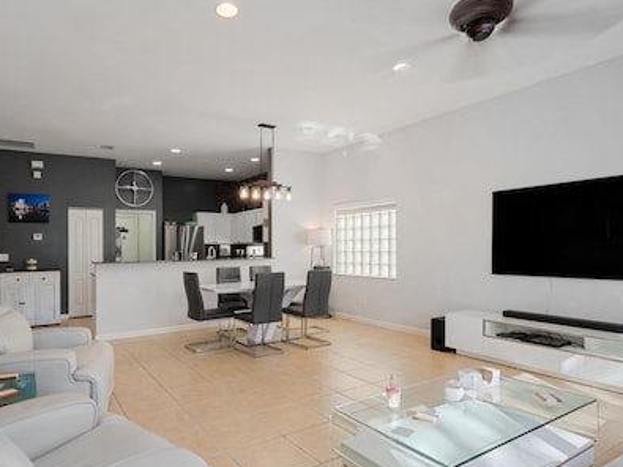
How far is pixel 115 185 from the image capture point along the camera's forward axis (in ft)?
24.4

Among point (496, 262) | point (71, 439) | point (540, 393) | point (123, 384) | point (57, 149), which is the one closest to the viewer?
point (71, 439)

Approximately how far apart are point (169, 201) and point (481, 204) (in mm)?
6490

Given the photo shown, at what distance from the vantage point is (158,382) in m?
3.51

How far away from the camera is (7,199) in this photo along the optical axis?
19.7 ft

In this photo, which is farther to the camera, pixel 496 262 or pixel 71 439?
pixel 496 262

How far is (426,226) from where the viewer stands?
5.52 m

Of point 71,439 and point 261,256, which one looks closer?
point 71,439

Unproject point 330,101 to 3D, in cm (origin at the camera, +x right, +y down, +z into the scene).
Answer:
(18, -148, 459)

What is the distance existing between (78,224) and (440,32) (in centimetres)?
636

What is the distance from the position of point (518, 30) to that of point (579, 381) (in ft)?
9.80

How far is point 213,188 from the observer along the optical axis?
31.0ft

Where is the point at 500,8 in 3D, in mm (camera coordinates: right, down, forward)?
(982, -1191, 2284)

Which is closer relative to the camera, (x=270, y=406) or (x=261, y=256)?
(x=270, y=406)

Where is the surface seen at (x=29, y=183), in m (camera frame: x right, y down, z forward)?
(-4.77, -0.83, 6.22)

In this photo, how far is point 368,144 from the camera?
6.30 metres

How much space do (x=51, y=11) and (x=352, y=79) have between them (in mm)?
2583

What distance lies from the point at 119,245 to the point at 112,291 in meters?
2.72

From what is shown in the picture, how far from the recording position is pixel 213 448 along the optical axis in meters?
2.39

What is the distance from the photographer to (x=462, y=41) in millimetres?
3294

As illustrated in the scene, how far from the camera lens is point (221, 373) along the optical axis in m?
3.84

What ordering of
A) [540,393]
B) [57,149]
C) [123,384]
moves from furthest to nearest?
[57,149] → [123,384] → [540,393]

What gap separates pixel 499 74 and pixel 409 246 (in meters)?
2.38
